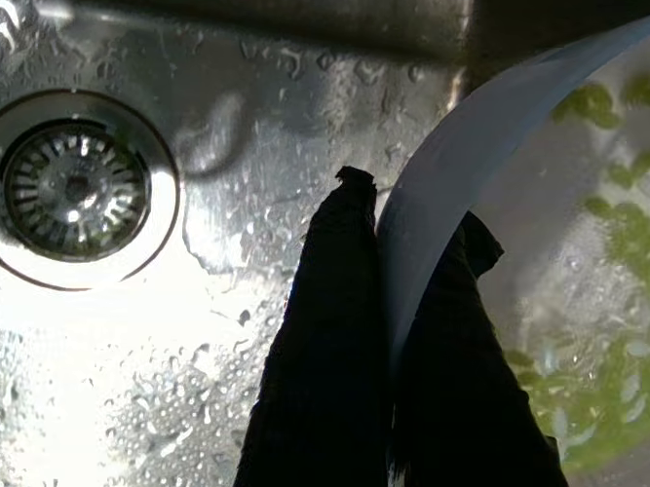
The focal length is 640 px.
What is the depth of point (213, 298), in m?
0.401
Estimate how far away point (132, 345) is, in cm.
39.5
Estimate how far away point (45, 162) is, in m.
0.358
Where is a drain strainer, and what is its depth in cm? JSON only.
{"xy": [69, 172], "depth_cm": 36.3}
